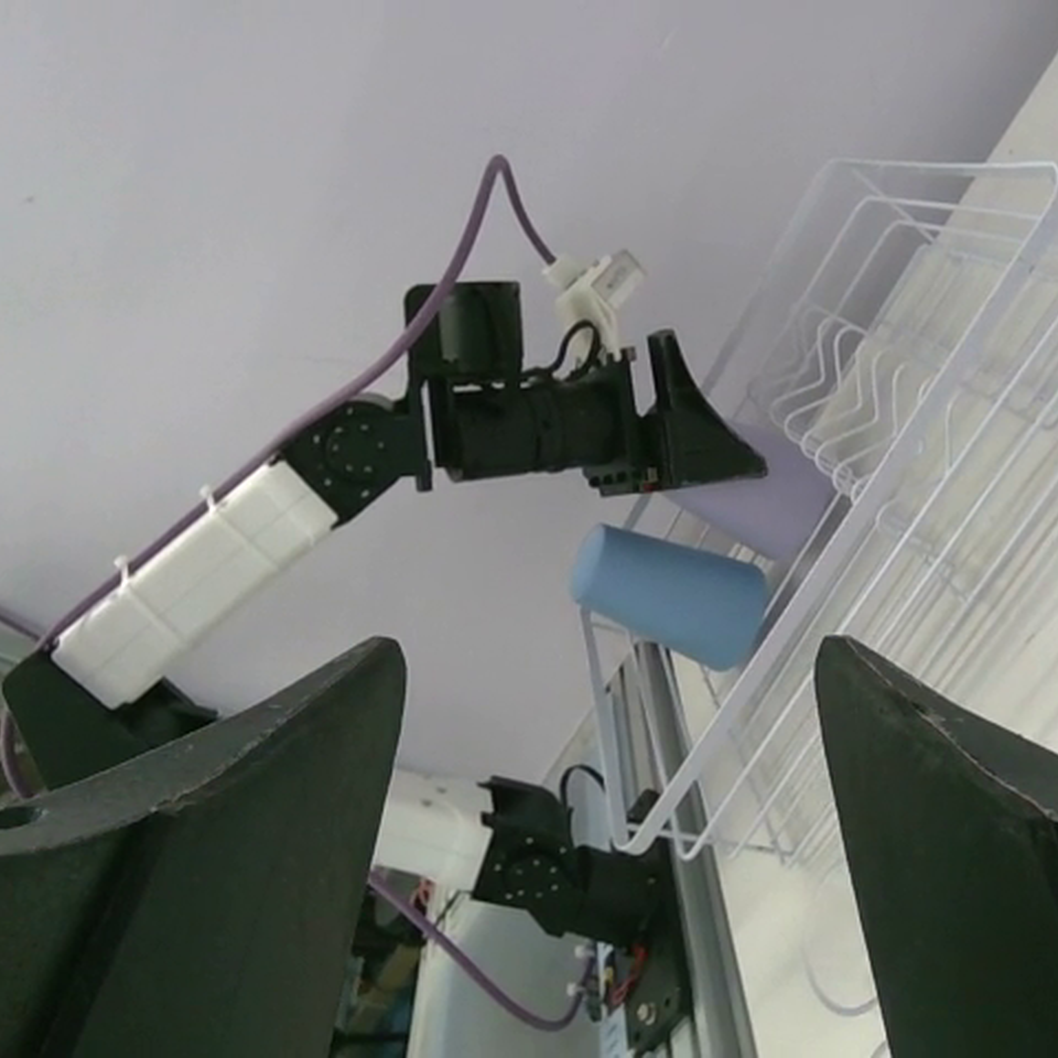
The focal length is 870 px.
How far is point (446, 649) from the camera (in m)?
0.896
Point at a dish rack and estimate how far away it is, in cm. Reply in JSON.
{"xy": [911, 347], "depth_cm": 64.3}
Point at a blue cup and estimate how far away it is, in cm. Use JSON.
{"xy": [691, 600], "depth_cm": 62.0}
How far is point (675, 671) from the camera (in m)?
0.799
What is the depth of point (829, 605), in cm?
60.2
